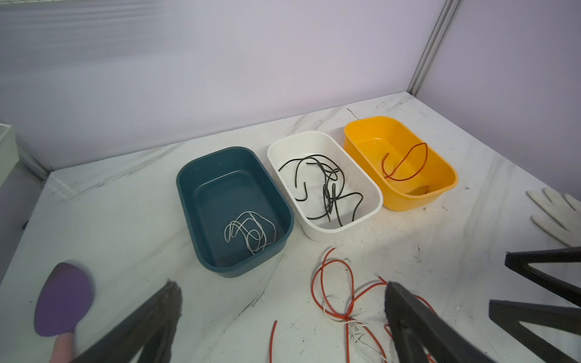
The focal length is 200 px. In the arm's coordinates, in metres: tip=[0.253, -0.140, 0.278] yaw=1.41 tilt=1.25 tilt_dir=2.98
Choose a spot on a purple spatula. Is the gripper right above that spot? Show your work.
Purple spatula: at (65, 299)
Where the gripper would land: (283, 362)
Offset right in the image ≈ -0.335 m
Offset up in the image ≈ 0.072 m
Image right, in the arm's axes = (cos(yaw), sin(yaw)) = (cos(1.41), sin(1.41)) = (0.160, 0.987)
Image up, in the arm's axes = (-sin(yaw), cos(yaw)) = (-0.987, 0.160)
Move = offset right * image right + offset up * image up = -0.335 * (0.160, 0.987) + 0.072 * (-0.987, 0.160) = (-0.125, -0.319) m
Target = tip + move = (0.253, -0.140) + (-0.125, -0.319) = (0.128, -0.459) m
Distance to move = sqrt((-0.125)^2 + (-0.319)^2) = 0.343 m
Lined up (within 0.02 m)? 0.343 >= 0.02, so no
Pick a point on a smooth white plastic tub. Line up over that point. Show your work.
Smooth white plastic tub: at (311, 142)
Where the gripper would land: (283, 362)
Offset right in the image ≈ 0.073 m
Offset up in the image ≈ 0.387 m
Image right, in the arm's axes = (cos(yaw), sin(yaw)) = (cos(1.41), sin(1.41)) = (0.160, 0.987)
Image up, in the arm's axes = (-sin(yaw), cos(yaw)) = (-0.987, 0.160)
Move = offset right * image right + offset up * image up = 0.073 * (0.160, 0.987) + 0.387 * (-0.987, 0.160) = (-0.370, 0.134) m
Target = tip + move = (0.253, -0.140) + (-0.370, 0.134) = (-0.117, -0.006) m
Distance to move = sqrt((-0.370)^2 + 0.134^2) = 0.394 m
Lined up before moving (within 0.02 m)? 0.394 >= 0.02, so no
